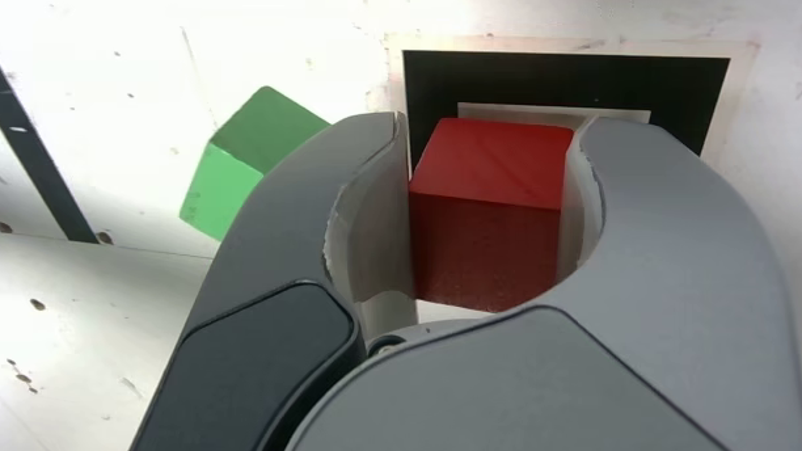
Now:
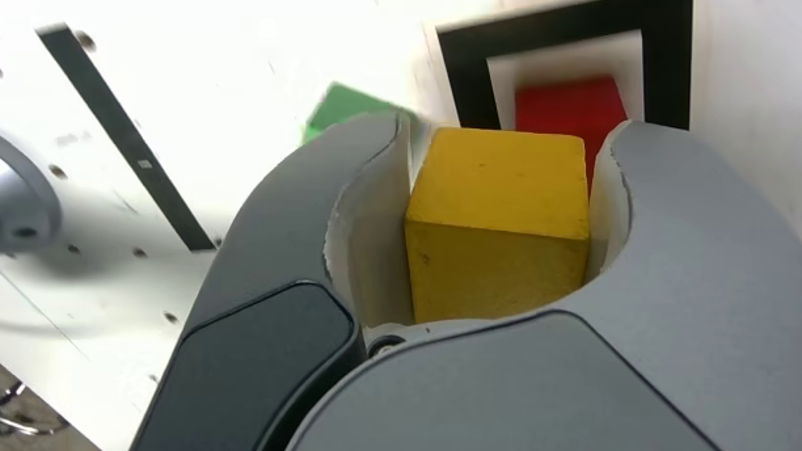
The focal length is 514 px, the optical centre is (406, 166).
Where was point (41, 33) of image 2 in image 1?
out of view
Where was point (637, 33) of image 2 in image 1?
[646, 113]
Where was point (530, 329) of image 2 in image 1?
on the gripper
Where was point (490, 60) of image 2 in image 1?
[462, 105]
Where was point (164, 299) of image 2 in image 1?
[31, 283]
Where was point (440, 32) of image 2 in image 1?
[407, 51]
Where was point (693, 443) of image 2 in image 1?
on the gripper
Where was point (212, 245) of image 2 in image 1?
[95, 237]
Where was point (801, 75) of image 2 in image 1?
out of view
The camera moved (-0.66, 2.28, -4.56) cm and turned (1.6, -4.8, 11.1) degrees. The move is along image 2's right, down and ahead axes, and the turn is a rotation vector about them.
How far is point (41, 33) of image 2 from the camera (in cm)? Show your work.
Match in image 1: out of view, so can't triangulate
Estimated depth ≈ 24.7 cm
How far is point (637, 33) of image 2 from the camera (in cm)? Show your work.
Match in image 1: (646, 113)
Lens distortion: small
With the camera's turn undone = (646, 113) rotated by (-1.6, 4.8, -11.1) degrees = (685, 74)
Shift in x = 685 − 637 = 48 px
Pixels from centre = 685 − 406 = 279 px
Depth = (focal length × move right − pixels from centre × move ahead) / shift = (514 × (-0.66) − 279 × (-4.56)) / 48 = (-339.24 − (-1272.24)) / 48 = 933 / 48 = 19.4 cm
